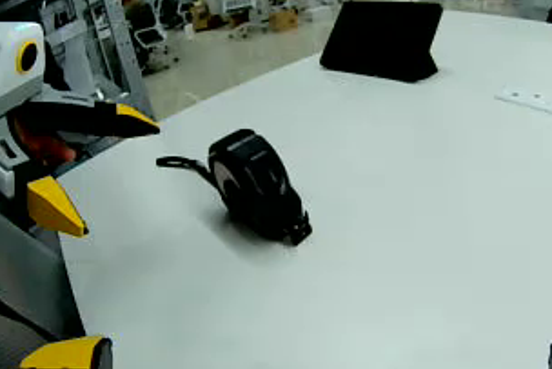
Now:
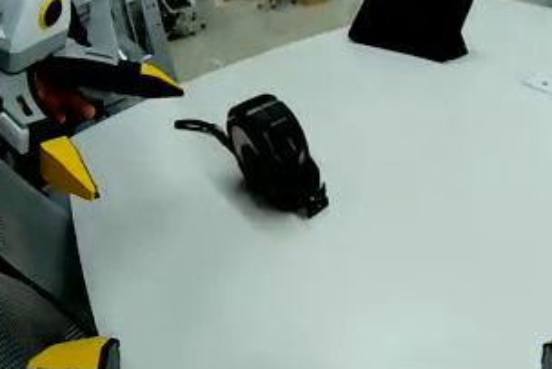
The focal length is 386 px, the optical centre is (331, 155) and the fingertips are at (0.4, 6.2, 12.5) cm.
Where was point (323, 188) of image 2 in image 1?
[306, 217]
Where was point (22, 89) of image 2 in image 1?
[4, 134]
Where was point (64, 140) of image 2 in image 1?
[49, 180]
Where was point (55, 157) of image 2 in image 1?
[42, 196]
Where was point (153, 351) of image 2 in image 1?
out of view
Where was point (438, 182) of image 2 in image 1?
[417, 201]
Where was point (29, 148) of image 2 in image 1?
[16, 189]
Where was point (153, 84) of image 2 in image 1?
[130, 123]
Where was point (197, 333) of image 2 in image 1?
[193, 360]
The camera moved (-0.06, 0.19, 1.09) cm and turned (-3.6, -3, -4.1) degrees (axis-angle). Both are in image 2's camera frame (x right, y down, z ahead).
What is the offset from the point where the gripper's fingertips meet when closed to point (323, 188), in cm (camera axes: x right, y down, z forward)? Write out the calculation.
In image 1: (306, 217)
Lens distortion: small
Without the rotation = (306, 217) rotated by (3.6, 3, 4.1) degrees = (323, 191)
Shift in y = 191 - 188 = 3 px, too small to triangulate
Depth by eye: about 32.8 cm
Right of the camera = (x - centre x) * depth / focal length = (323 - 331) * 32.8 / 386 = -0.7 cm
Down from the camera = (y - centre y) * depth / focal length = (188 - 155) * 32.8 / 386 = 2.8 cm
Offset = (right, down, depth) - fingertips = (-0.7, 2.8, 32.8) - (0.4, 6.2, 12.5) = (-1.1, -3.4, 20.3) cm
Would the fingertips close on that exact spot? no
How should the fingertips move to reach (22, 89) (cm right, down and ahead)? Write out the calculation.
In image 1: (4, 134)
Lens distortion: too large to triangulate
Depth by eye: about 20.9 cm
Right of the camera: about -22.2 cm
Down from the camera: about -4.8 cm
Offset = (right, down, depth) - fingertips = (-22.2, -4.8, 20.9) - (0.4, 6.2, 12.5) = (-22.6, -11.0, 8.4) cm
Would the fingertips close on that exact spot? no
